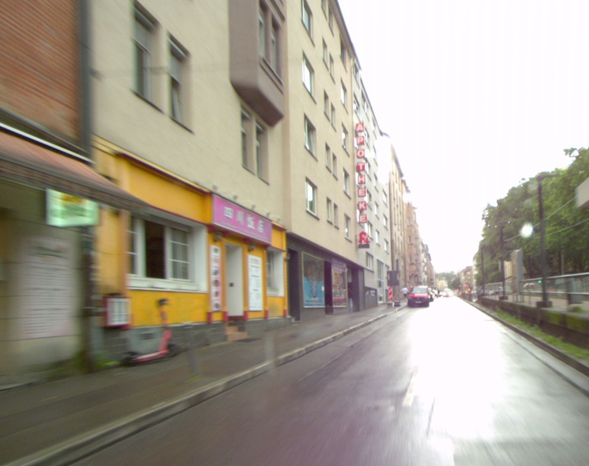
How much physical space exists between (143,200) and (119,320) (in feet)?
8.27

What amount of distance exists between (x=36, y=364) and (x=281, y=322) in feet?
28.7

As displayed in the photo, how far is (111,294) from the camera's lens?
8.52 m

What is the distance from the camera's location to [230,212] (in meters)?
12.4

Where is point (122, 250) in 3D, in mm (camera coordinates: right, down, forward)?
(-2970, 400, 8853)

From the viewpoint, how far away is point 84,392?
7.03m

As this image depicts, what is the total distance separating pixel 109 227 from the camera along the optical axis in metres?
8.71

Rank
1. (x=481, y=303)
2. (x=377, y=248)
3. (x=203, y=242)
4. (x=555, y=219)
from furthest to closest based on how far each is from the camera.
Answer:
1. (x=555, y=219)
2. (x=377, y=248)
3. (x=481, y=303)
4. (x=203, y=242)

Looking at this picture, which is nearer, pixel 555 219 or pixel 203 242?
pixel 203 242

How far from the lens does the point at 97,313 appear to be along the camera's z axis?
815 centimetres

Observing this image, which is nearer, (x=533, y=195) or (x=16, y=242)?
(x=16, y=242)

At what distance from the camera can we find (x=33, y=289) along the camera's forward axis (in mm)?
7301

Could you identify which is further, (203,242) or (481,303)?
(481,303)

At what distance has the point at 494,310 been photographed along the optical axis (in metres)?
22.8

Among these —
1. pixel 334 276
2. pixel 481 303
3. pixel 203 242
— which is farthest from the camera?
pixel 481 303

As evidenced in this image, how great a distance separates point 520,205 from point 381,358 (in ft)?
245

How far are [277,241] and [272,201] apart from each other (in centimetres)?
140

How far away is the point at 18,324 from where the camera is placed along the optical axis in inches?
277

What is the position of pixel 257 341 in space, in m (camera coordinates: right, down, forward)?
(-0.97, 3.19, 12.68)

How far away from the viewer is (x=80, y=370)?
25.1ft

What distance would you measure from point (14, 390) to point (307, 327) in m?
10.7

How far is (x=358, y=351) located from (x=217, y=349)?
360cm

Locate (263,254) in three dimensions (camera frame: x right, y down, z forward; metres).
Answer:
(-0.83, 0.75, 14.53)
